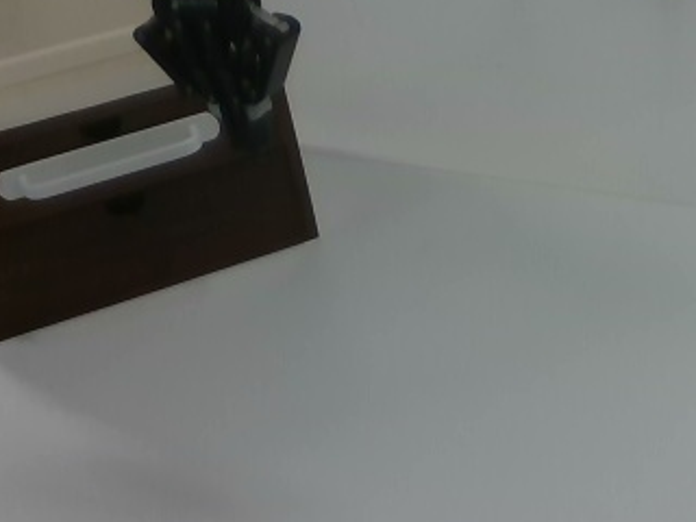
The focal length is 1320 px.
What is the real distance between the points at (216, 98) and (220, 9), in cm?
7.4
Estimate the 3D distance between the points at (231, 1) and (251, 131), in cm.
10.1
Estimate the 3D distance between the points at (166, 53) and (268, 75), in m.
0.088
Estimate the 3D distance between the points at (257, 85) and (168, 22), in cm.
7.7
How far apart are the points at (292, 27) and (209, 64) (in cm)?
7.5
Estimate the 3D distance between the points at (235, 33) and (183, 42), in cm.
4.4
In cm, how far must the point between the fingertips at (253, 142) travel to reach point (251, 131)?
2.2
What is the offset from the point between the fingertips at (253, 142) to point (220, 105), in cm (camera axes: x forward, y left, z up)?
-2.1, 1.9, 2.4
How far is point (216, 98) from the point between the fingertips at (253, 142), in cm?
4.3
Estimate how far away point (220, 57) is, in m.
0.884
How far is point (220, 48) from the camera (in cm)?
88.0
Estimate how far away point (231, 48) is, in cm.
88.4
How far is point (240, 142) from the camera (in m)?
0.939
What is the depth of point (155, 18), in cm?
91.3
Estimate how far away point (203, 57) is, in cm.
90.0
